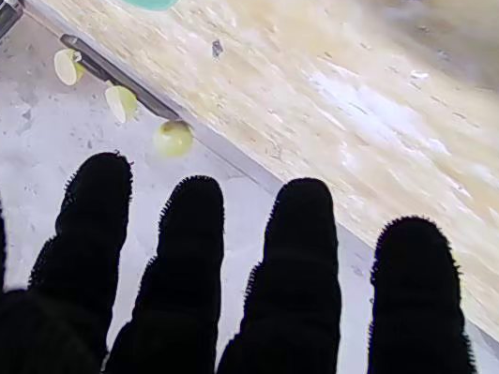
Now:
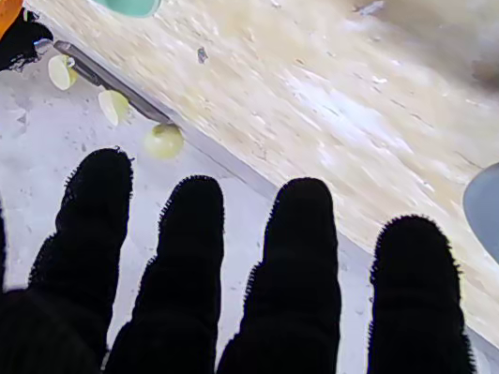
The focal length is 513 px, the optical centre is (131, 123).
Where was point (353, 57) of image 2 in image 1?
[390, 49]
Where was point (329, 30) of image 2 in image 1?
[365, 19]
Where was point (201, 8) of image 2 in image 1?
out of view
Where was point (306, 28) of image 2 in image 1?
[338, 17]
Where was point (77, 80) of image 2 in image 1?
[83, 75]
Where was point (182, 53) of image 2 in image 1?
[195, 47]
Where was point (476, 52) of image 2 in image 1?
out of view
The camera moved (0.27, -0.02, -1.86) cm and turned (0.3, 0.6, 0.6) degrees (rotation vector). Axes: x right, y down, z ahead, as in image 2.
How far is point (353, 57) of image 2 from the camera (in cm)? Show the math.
Same point in image 1: (390, 49)
Lens distortion: small
Corrected for the turn = (390, 49) rotated by (-0.3, -0.6, -0.6) degrees = (382, 49)
Shift in x = 382 - 353 = 29 px
Pixels from centre = 382 - 131 = 251 px
Depth = (focal length * move right - pixels from centre * move ahead) / shift = (513 * 0.27 - 251 * (-1.86)) / 29 = (138.51 - (-466.86)) / 29 = 605.37 / 29 = 20.9 cm
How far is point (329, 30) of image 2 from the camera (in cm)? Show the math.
Same point in image 1: (365, 19)
Lens distortion: small
Corrected for the turn = (365, 19) rotated by (-0.3, -0.6, -0.6) degrees = (357, 20)
Shift in x = 357 - 329 = 28 px
Pixels from centre = 357 - 131 = 226 px
Depth = (focal length * move right - pixels from centre * move ahead) / shift = (513 * 0.27 - 226 * (-1.86)) / 28 = (138.51 - (-420.36)) / 28 = 558.87 / 28 = 20.0 cm
